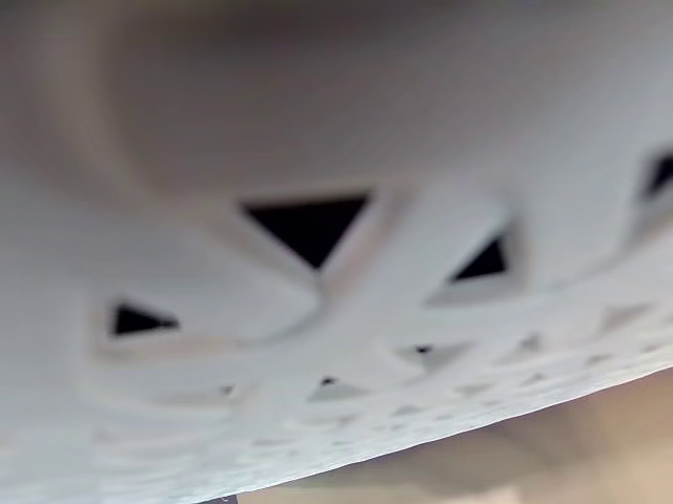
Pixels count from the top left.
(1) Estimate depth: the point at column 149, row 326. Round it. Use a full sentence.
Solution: Judging by eye, the point at column 149, row 326 is 6cm from the camera.
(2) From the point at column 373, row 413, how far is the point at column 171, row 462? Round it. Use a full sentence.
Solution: A string stretched from the point at column 373, row 413 to the point at column 171, row 462 would measure 8cm.
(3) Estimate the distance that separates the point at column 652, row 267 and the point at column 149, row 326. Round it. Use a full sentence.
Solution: The 3D distance between the point at column 652, row 267 and the point at column 149, row 326 comes to 12cm.
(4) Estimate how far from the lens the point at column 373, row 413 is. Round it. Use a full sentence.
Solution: From the viewpoint of this photo, the point at column 373, row 413 is 12cm away.
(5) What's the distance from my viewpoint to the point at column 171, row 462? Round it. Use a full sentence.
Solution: The camera is separated from the point at column 171, row 462 by 12cm.
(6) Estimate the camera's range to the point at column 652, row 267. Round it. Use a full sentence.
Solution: The distance from the camera to the point at column 652, row 267 is 8cm.
